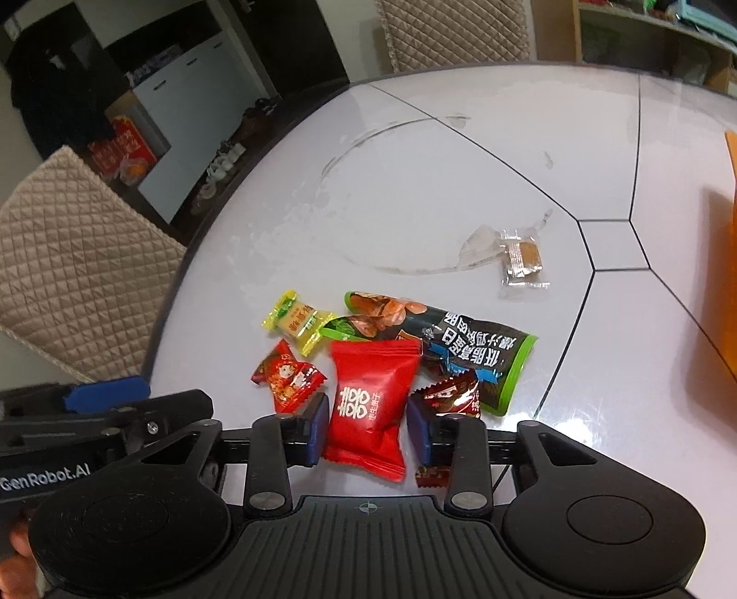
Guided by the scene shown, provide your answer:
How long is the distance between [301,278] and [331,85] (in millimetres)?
2780

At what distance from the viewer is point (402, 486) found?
6.08 inches

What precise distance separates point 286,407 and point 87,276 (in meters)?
0.72

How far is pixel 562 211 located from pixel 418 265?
0.12 meters

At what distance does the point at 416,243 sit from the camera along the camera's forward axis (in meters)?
0.23

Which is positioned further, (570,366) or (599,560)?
(570,366)

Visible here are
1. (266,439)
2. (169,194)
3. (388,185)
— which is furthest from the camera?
(169,194)

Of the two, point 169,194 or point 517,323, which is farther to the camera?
point 169,194

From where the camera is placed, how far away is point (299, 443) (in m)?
0.09

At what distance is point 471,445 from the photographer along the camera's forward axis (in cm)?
7.9

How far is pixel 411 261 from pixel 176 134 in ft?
7.24

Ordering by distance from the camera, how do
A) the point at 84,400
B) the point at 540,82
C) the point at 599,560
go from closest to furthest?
the point at 599,560 → the point at 84,400 → the point at 540,82

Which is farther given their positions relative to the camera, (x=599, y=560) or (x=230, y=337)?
(x=230, y=337)

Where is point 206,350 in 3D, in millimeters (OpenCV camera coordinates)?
(-124, 24, 242)

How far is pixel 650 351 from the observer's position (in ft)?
0.48

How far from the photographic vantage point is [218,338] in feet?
0.80

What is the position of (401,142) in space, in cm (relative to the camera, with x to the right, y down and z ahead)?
(3.2, -17.4, 30.7)

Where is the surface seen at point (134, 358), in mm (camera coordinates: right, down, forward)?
(-573, 96, 698)

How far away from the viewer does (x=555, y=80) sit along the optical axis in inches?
12.32

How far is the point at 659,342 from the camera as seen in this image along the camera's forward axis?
0.14 metres

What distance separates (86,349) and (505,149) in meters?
0.84

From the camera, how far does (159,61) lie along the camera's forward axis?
148.1cm

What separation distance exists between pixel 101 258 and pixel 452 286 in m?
0.78
